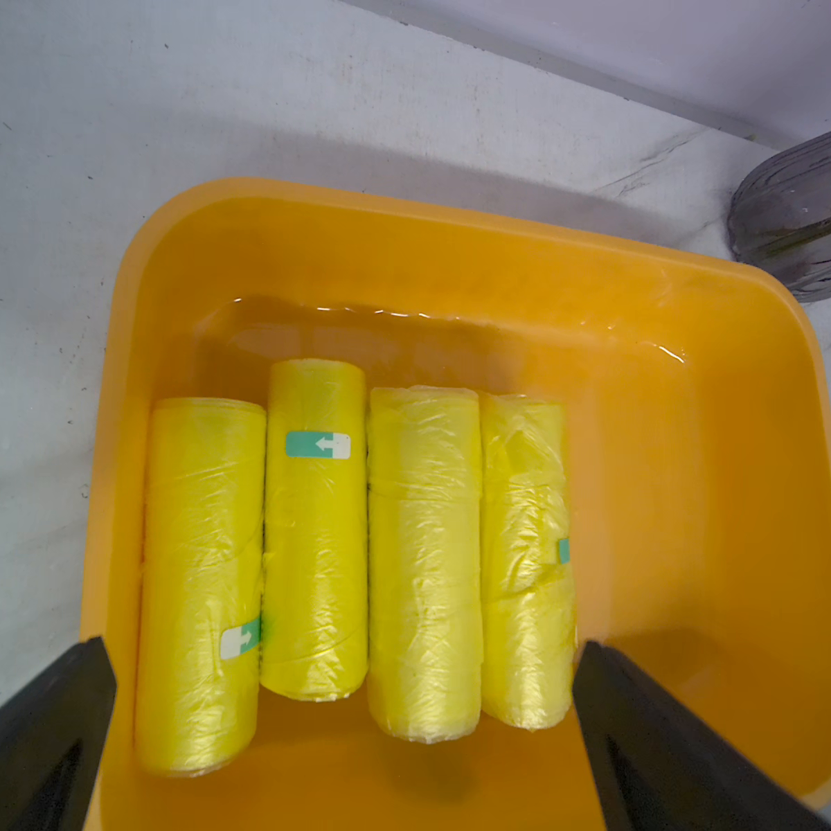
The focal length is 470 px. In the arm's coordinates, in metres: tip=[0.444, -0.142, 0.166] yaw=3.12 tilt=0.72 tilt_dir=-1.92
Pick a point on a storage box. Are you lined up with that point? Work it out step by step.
Storage box: pixel (425, 236)
Going straight down, the gripper lands at: (300, 594)
Error right in the image ≈ 0.049 m
Error up in the image ≈ 0.143 m
Image right, in the arm's axes = (cos(yaw), sin(yaw)) = (cos(3.12), sin(3.12)) = (-1.000, 0.022)
Image up, in the arm's axes = (-sin(yaw), cos(yaw)) = (-0.022, -1.000)
Move = error right × image right + error up × image up = 0.049 × (-1.000, 0.022) + 0.143 × (-0.022, -1.000) = (-0.052, -0.142) m
New position = tip + move = (0.444, -0.142) + (-0.052, -0.142) = (0.392, -0.284) m
Length of the move = √((-0.052)² + (-0.142)²) = 0.151 m
Lined up (within 0.02 m)? 0.151 ≥ 0.02, so no
